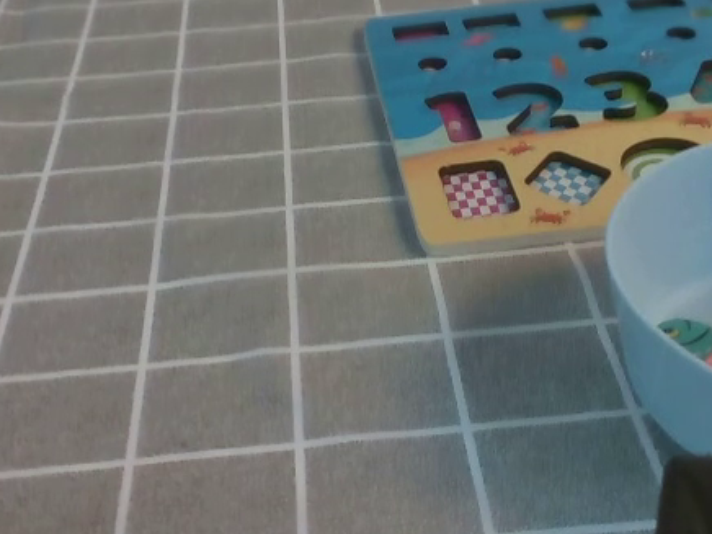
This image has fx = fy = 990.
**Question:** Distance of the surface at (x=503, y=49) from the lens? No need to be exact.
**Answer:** Roughly 18 in from the viewpoint.

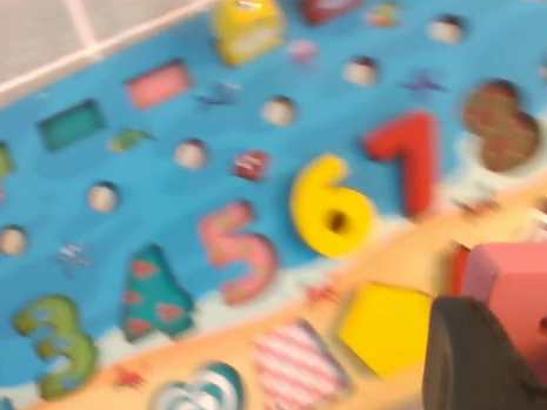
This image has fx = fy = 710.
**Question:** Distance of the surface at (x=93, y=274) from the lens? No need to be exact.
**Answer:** Roughly 11 in from the viewpoint.

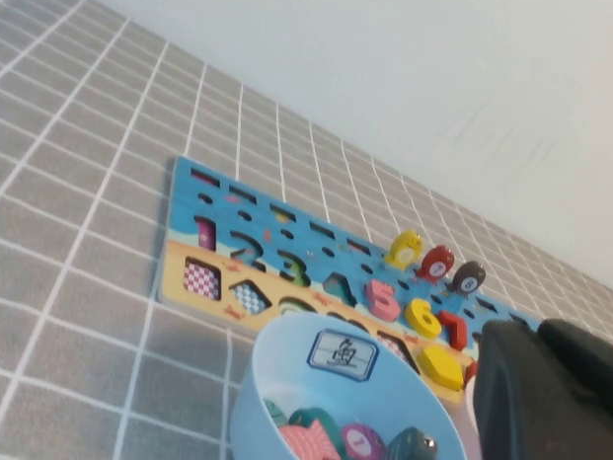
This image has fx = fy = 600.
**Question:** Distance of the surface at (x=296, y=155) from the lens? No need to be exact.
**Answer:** Roughly 26 in from the viewpoint.

